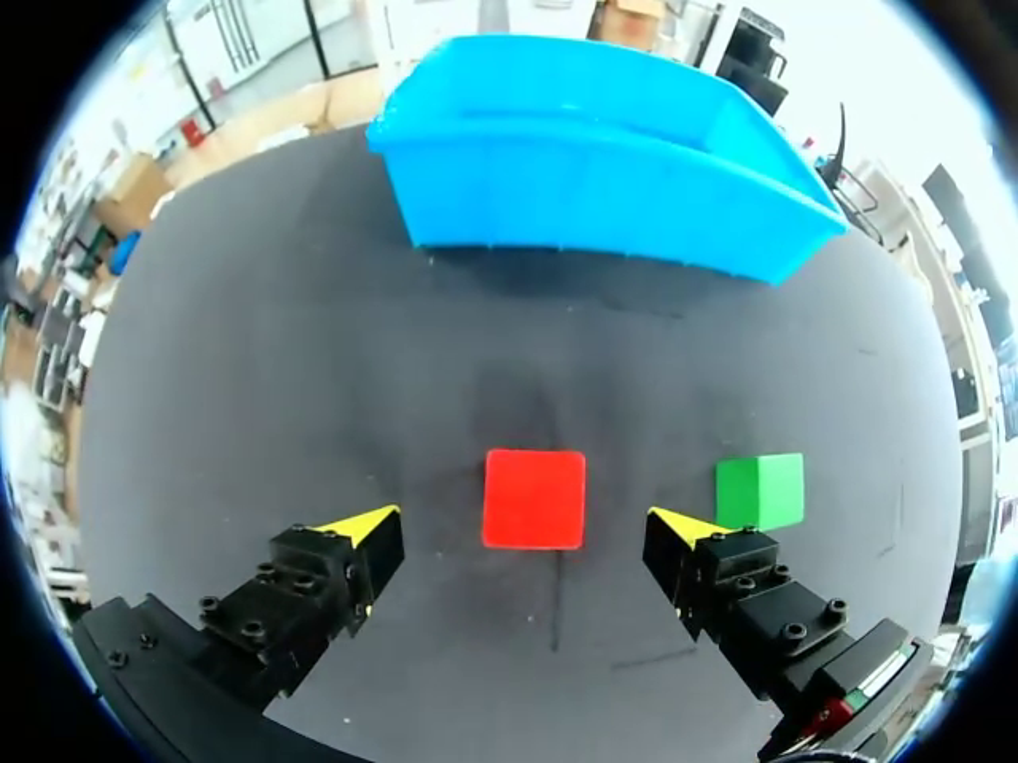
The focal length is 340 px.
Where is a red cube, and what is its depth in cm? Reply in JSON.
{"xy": [532, 485], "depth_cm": 9.5}
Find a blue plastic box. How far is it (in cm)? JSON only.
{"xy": [517, 142], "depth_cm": 9.3}
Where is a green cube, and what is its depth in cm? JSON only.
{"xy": [761, 488], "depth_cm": 9.9}
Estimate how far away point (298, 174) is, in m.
0.174
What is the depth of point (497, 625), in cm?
10.6
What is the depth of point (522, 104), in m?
0.188
